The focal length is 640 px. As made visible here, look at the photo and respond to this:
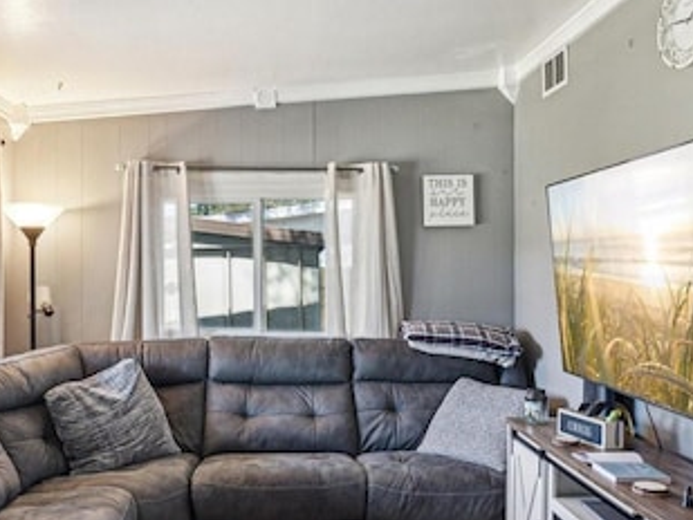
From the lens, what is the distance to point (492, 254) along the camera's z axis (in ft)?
13.3

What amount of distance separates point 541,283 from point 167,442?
2184 millimetres

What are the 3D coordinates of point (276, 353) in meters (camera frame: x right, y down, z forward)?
(-0.42, 0.54, 3.63)

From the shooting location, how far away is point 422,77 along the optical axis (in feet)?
13.0

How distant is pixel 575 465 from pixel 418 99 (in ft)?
8.25

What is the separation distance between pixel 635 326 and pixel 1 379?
8.49 ft

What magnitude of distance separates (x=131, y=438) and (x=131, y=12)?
198 centimetres

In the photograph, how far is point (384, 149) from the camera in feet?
13.3

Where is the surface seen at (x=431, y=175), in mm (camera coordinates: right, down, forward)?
(500, -519, 4042)

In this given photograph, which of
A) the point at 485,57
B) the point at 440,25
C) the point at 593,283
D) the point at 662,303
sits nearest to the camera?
the point at 662,303

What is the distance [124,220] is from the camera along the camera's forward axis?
12.4ft

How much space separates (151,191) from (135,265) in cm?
48

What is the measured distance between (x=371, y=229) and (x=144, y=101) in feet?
5.39

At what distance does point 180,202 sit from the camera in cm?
385

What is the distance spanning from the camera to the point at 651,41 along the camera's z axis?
2581mm

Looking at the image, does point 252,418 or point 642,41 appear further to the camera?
point 252,418

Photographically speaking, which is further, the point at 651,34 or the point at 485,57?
the point at 485,57

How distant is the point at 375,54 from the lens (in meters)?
3.46

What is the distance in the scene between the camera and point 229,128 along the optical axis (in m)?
4.01

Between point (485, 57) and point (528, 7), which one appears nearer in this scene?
point (528, 7)

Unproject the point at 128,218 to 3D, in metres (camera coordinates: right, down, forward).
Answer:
(-1.35, -0.25, 3.79)

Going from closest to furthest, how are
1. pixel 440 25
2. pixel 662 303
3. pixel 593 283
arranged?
pixel 662 303
pixel 593 283
pixel 440 25

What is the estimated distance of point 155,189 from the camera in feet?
12.7
